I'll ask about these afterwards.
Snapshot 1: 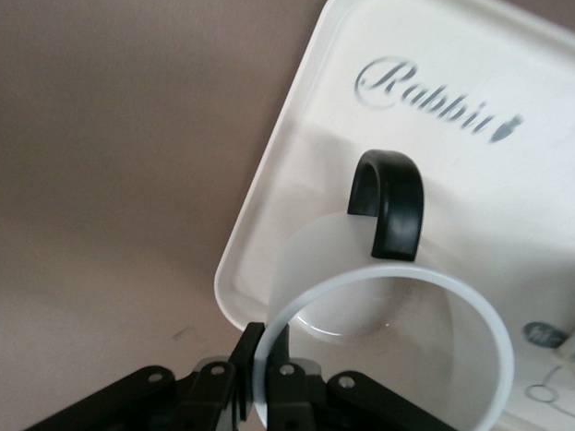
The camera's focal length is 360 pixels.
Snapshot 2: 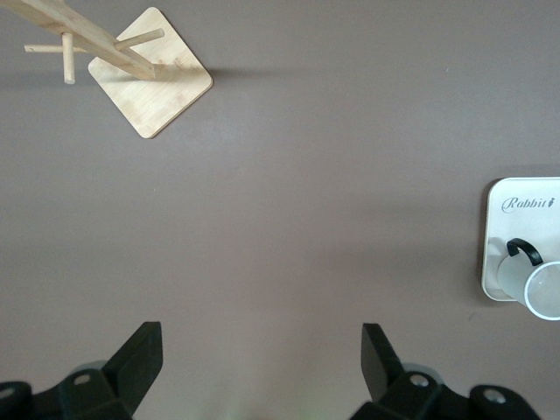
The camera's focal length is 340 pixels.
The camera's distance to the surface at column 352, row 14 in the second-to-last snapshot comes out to 17.9 centimetres.
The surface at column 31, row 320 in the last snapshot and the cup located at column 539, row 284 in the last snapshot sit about 95.6 centimetres from each other.
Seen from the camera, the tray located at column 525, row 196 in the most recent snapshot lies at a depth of 58.1 centimetres.
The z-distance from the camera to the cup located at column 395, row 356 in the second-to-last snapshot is 17.6 centimetres.
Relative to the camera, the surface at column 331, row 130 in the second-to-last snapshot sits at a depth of 19.8 centimetres.
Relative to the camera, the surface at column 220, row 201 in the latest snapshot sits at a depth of 60.9 centimetres.
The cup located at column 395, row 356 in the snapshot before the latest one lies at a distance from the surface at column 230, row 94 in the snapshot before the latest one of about 16.5 centimetres.
